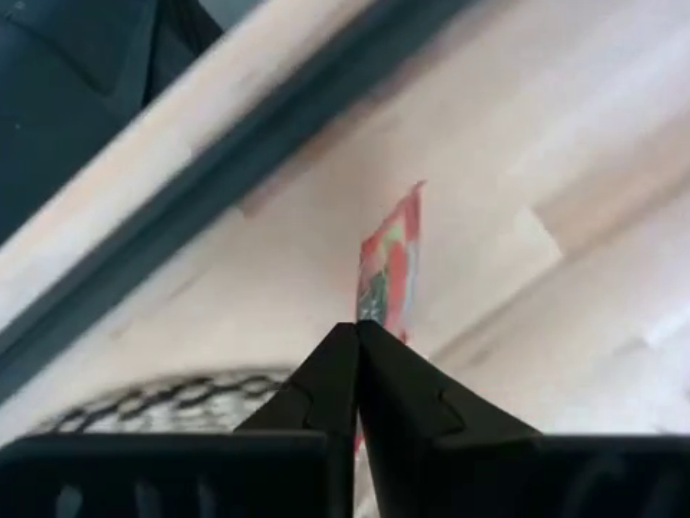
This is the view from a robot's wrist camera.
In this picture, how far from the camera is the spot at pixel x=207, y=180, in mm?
roughly 157 millimetres
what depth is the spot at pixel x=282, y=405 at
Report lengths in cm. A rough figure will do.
roughly 7 centimetres
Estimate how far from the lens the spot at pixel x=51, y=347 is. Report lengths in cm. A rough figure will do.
roughly 18 centimetres
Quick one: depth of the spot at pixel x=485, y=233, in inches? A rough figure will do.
roughly 7 inches
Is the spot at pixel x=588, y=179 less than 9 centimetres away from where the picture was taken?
no
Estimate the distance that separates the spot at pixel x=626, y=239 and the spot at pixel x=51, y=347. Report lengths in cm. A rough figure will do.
roughly 22 centimetres
